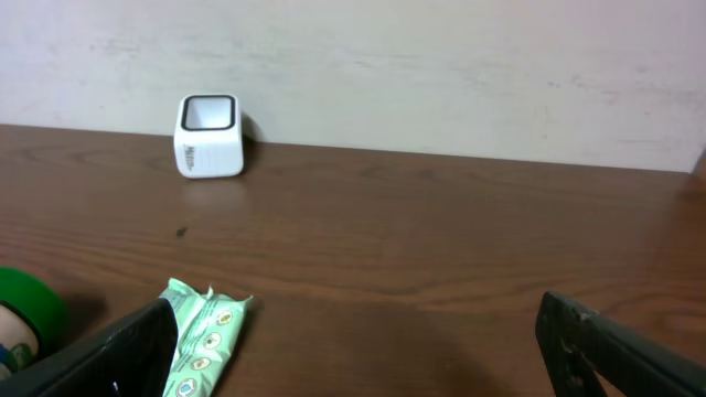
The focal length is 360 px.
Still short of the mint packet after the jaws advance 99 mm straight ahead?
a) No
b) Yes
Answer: b) Yes
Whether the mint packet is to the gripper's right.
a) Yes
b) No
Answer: b) No
